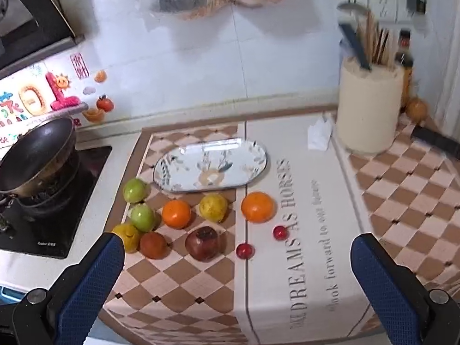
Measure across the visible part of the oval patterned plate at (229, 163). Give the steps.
Real size ≈ 28.0 cm
Edges: (153, 174), (266, 158)
Apparent size = √((266 − 153)² + (174 − 158)²) = 114 px
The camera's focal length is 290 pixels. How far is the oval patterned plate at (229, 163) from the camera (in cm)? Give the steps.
Distance from the camera = focal length × real size / apparent size = 290 × 28.0 / 114 = 71.2 cm
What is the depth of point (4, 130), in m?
0.886
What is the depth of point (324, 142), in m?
0.688
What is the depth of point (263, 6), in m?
0.639
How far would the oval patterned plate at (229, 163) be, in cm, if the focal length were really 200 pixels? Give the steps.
Distance from the camera = focal length × real size / apparent size = 200 × 28.0 / 114 = 49.1 cm
